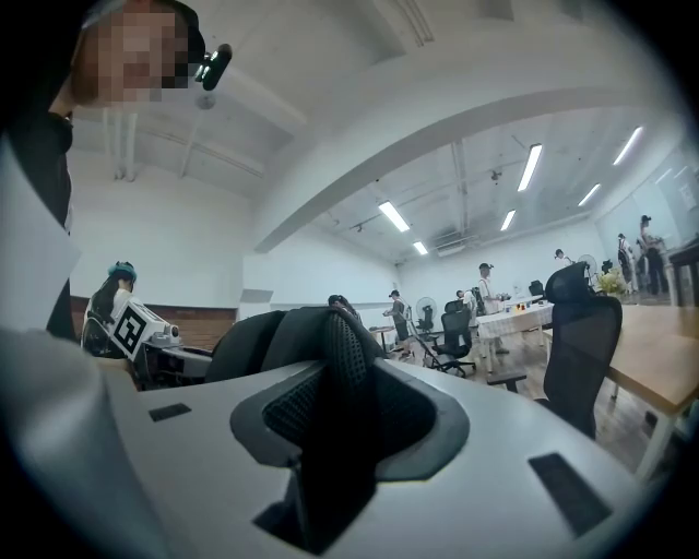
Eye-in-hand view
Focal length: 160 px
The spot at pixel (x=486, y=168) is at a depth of 8.3 feet.
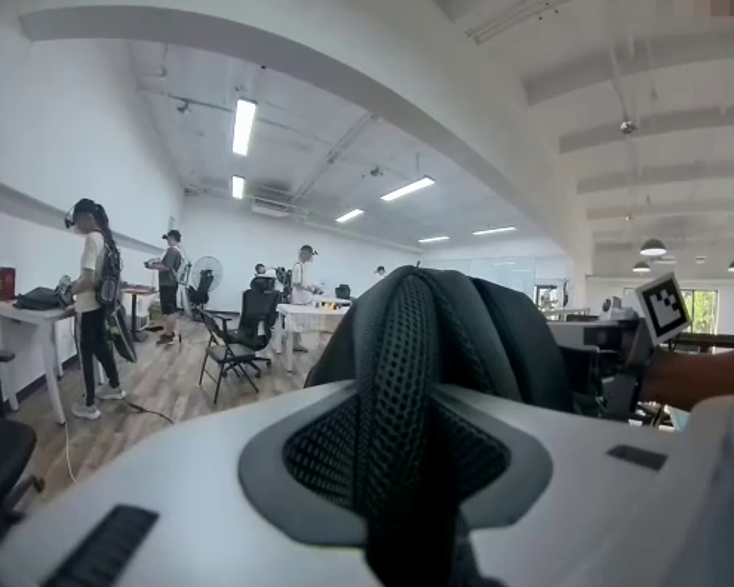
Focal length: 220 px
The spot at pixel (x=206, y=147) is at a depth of 10.5 feet.
